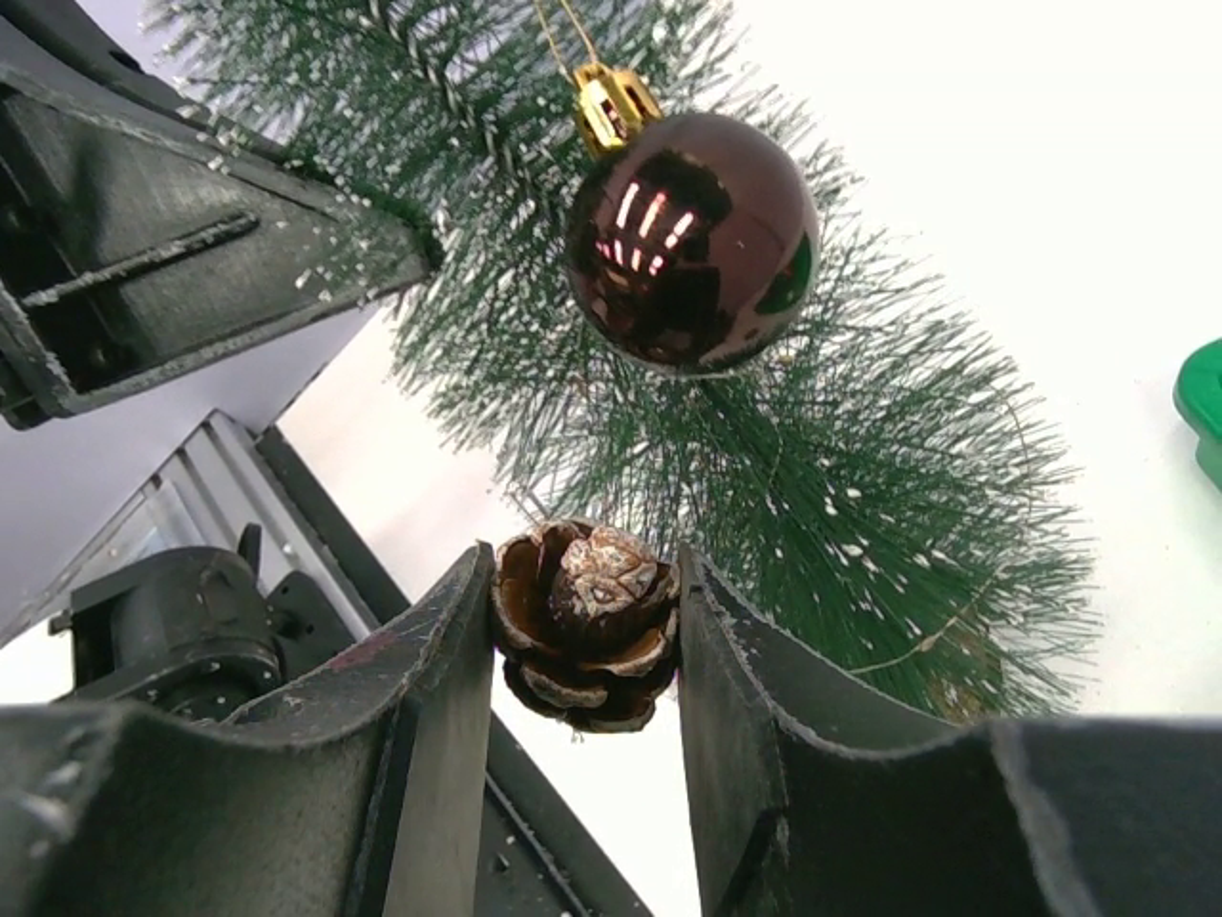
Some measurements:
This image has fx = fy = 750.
Question: Looking at the gripper camera image, is the red bauble wider than 1.6 cm?
Answer: yes

Question: Answer down or up: on screen, which way is the pine cone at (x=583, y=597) from the red bauble?
Answer: down

Question: Horizontal direction for moving the tree to the pine cone? (left/right)
Answer: left

Question: Quick one: is the tree farther from the lens than the red bauble, or closer?
Answer: farther

Question: Is the tree supposed to come closer to the camera or go farther from the camera to get to the pine cone?
Answer: closer

Question: If someone slid the red bauble over to the tree, would it travel up or down in the frame?
Answer: down

